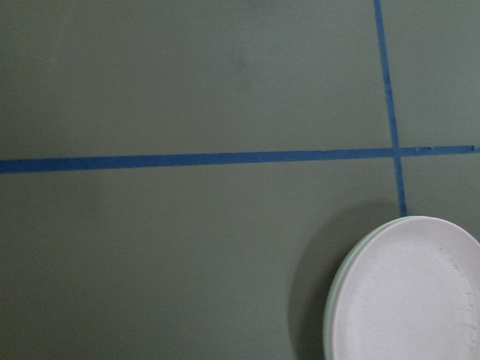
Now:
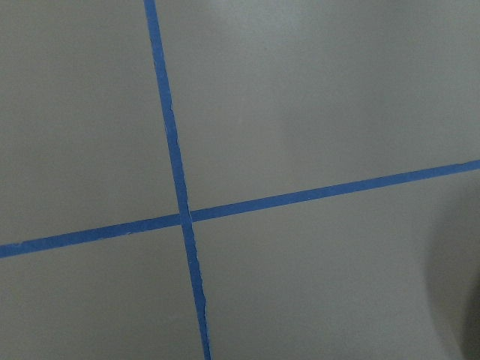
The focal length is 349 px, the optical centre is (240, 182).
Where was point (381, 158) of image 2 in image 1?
[216, 130]
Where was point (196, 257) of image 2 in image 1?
out of view
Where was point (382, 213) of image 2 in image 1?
[207, 190]
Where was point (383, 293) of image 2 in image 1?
[192, 279]
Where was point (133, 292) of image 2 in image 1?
out of view
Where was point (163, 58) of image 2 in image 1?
out of view
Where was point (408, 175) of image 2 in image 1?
[245, 154]
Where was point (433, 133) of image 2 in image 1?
[283, 113]
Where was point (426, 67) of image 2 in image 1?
[287, 40]
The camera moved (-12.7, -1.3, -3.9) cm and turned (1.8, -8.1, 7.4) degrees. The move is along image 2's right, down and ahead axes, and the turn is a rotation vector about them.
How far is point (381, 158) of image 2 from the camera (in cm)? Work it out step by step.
In image 1: (216, 130)
Lens distortion: small
Corrected for the turn = (216, 130) rotated by (-1.8, 8.1, -7.4) degrees = (260, 142)
Shift in x = 260 - 381 = -121 px
Pixels from centre = 260 - 240 = 20 px
Depth = (focal length * move right - pixels from centre * move ahead) / shift = (349 * (-12.7) - 20 * (-3.9)) / (-121) = (-4432.3 - (-78)) / (-121) = -4354.3 / (-121) = 36.0 cm
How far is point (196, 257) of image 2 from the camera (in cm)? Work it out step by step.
In image 1: out of view, so can't triangulate
Depth ~ 30.8 cm
